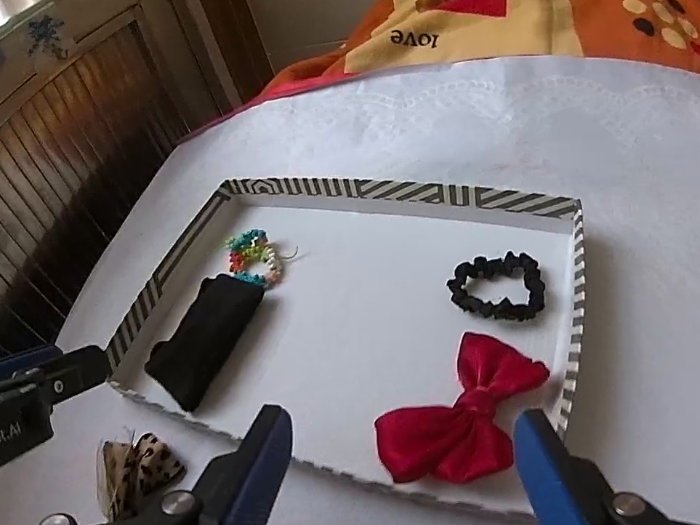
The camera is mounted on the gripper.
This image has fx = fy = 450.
direction to move the red bow to reach the black pouch, left or right: left
Moving the black pouch over to the black scrunchie requires a horizontal shift in the frame to the right.
In image terms, the vertical direction the black scrunchie must move to reach the red bow is down.
the on-screen vertical direction for getting the black scrunchie to the black pouch is down
